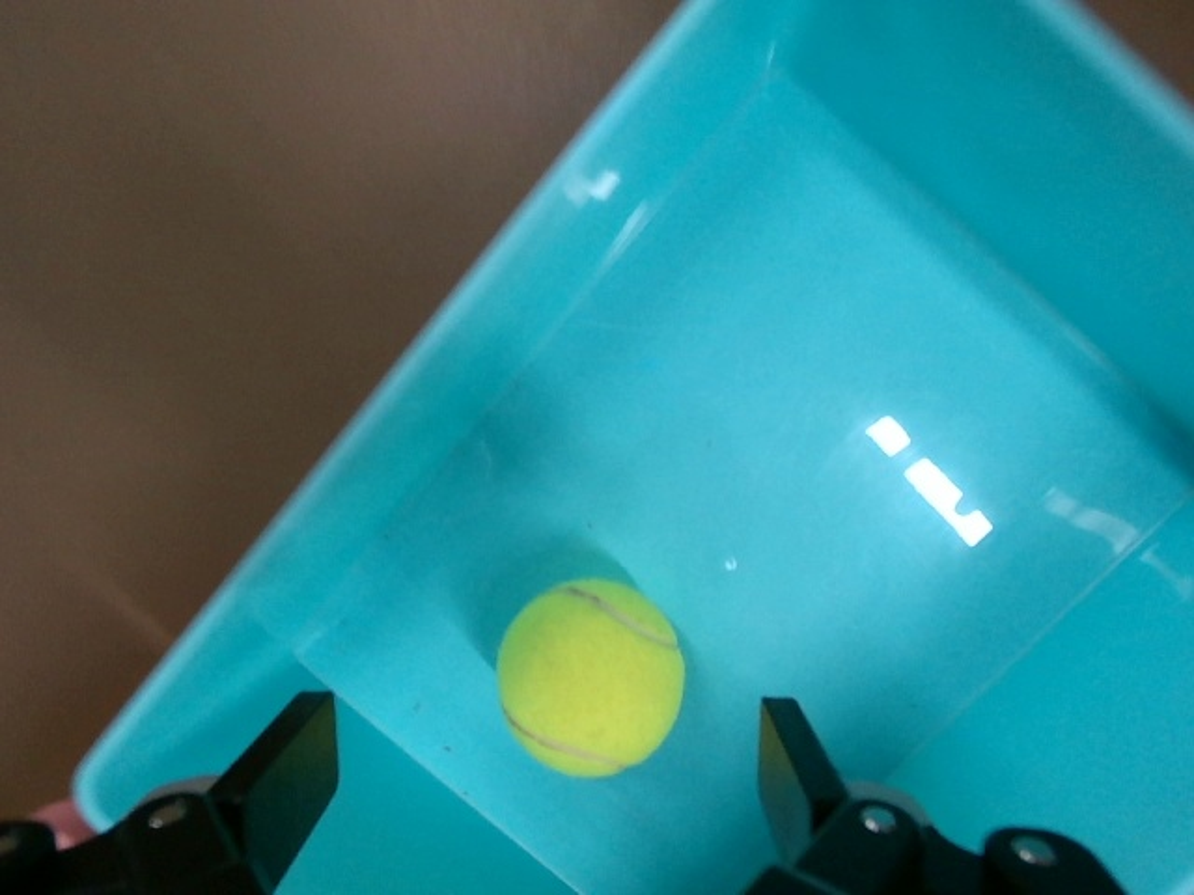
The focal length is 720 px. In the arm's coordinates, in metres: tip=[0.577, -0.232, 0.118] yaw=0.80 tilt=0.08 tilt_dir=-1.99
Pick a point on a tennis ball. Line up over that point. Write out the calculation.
Tennis ball: pixel (590, 662)
Going straight down, the gripper lands at: (582, 602)
Offset right in the image ≈ 0.003 m
Offset up in the image ≈ -0.016 m
Image right, in the arm's axes = (cos(yaw), sin(yaw)) = (cos(0.80), sin(0.80)) = (0.697, 0.717)
Image up, in the arm's axes = (-sin(yaw), cos(yaw)) = (-0.717, 0.697)
Move = offset right × image right + offset up × image up = 0.003 × (0.697, 0.717) + (-0.016) × (-0.717, 0.697) = (0.014, -0.009) m
Target = tip + move = (0.577, -0.232) + (0.014, -0.009) = (0.591, -0.241) m
Length of the move = √(0.014² + (-0.009)²) = 0.017 m
Lined up before moving (within 0.02 m)? 0.017 < 0.02, so yes
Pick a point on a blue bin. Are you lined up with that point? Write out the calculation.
Blue bin: pixel (818, 358)
Going straight down, the gripper lands at: (582, 602)
Offset right in the image ≈ 0.083 m
Offset up in the image ≈ 0.077 m
Image right, in the arm's axes = (cos(yaw), sin(yaw)) = (cos(0.80), sin(0.80)) = (0.697, 0.717)
Image up, in the arm's axes = (-sin(yaw), cos(yaw)) = (-0.717, 0.697)
Move = offset right × image right + offset up × image up = 0.083 × (0.697, 0.717) + 0.077 × (-0.717, 0.697) = (0.003, 0.113) m
Target = tip + move = (0.577, -0.232) + (0.003, 0.113) = (0.580, -0.119) m
Length of the move = √(0.003² + 0.113²) = 0.113 m
Lined up (within 0.02 m)? 0.113 ≥ 0.02, so no
